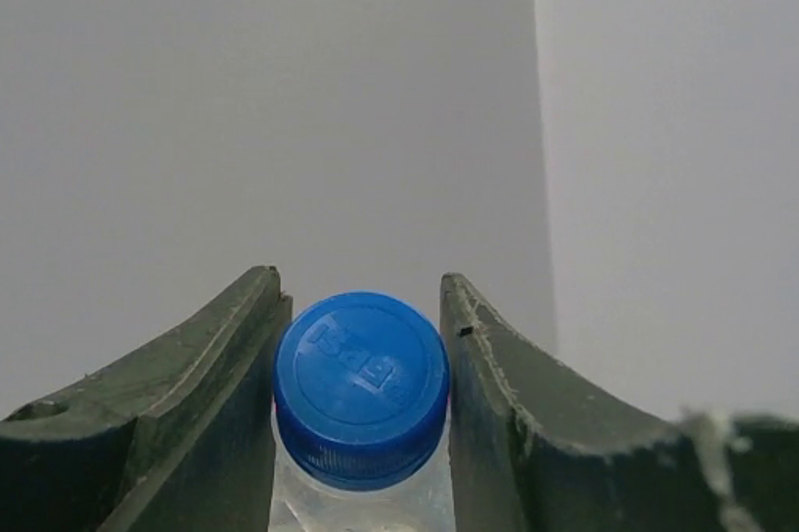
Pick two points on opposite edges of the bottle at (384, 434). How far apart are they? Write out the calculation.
True size ≈ 2.6 cm
Opposite edges: (276, 434), (445, 434)
Apparent size = 445 - 276 = 169 px
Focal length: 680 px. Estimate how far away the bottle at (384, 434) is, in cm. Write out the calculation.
Distance = focal length * true size / apparent size = 680 * 2.6 / 169 = 10.5 cm
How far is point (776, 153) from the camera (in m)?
0.743
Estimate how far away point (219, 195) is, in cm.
68.8
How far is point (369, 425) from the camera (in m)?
0.102
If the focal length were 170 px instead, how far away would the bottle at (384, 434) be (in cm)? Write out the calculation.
Distance = focal length * true size / apparent size = 170 * 2.6 / 169 = 2.6 cm
